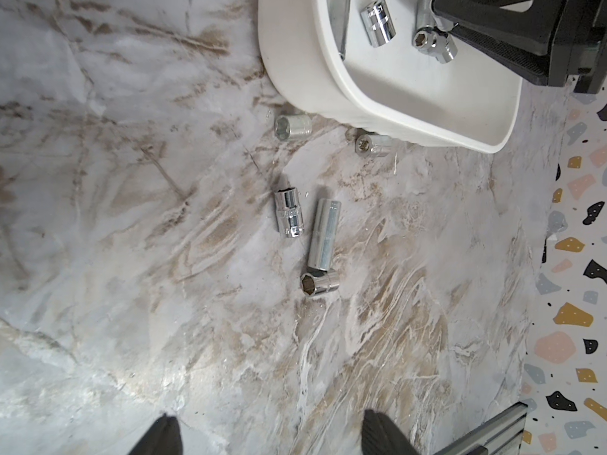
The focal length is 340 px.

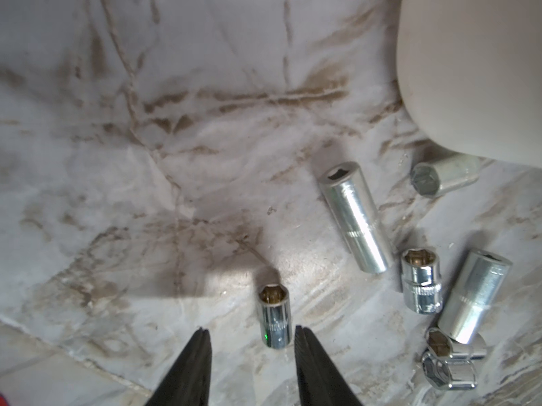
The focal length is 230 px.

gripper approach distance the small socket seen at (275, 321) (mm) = 11
